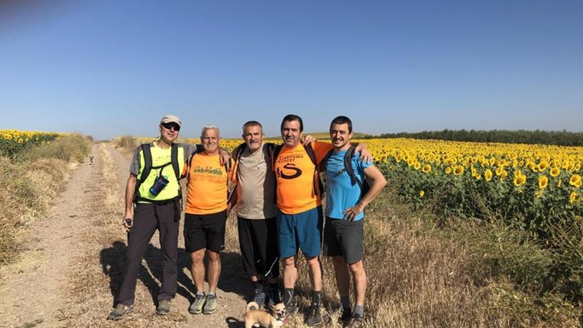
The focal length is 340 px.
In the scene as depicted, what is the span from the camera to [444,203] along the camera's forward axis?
7430 millimetres

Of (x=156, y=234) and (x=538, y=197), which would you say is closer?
(x=538, y=197)

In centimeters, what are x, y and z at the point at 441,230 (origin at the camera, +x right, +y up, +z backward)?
(277, -122, -630)

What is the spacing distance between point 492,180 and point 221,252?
19.2ft

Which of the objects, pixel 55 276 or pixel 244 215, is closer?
pixel 244 215

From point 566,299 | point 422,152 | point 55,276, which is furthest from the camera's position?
point 422,152

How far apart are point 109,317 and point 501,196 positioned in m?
6.94

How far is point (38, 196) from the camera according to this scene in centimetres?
962

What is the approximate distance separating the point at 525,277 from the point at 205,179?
3.93m

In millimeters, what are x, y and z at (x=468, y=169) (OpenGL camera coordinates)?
(4494, -135, -8688)

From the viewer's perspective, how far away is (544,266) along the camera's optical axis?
13.0ft

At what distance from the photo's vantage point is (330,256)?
369 centimetres

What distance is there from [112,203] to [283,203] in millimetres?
7993

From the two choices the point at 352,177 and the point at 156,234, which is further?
the point at 156,234

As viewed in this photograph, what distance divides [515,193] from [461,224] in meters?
1.64

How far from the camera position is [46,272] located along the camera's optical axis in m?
5.23

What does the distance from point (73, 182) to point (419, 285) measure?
15268mm

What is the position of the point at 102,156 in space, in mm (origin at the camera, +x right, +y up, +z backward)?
(-15561, 600, -28078)

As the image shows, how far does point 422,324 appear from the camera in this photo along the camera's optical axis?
128 inches

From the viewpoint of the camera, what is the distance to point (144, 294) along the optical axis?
180 inches

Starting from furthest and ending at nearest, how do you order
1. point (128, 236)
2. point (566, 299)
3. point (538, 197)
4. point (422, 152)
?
1. point (422, 152)
2. point (538, 197)
3. point (128, 236)
4. point (566, 299)

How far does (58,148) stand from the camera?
23.0 metres

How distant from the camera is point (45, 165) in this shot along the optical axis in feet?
48.9
